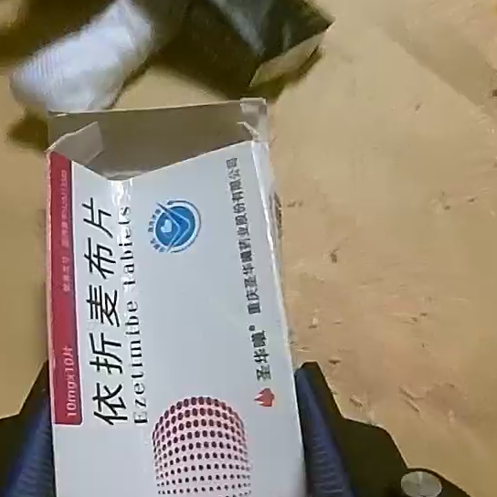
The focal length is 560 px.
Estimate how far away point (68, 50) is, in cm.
17.5
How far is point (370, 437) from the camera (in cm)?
8.8
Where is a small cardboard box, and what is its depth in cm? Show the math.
Pixel: (179, 453)
Edges: (52, 413), (295, 404)
Apparent size = √((295 − 52)² + (413 − 404)²) = 243 px
Real size ≈ 4.4 cm
Distance from the camera = focal length × real size / apparent size = 560 × 4.4 / 243 = 10.1 cm
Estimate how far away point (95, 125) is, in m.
0.119
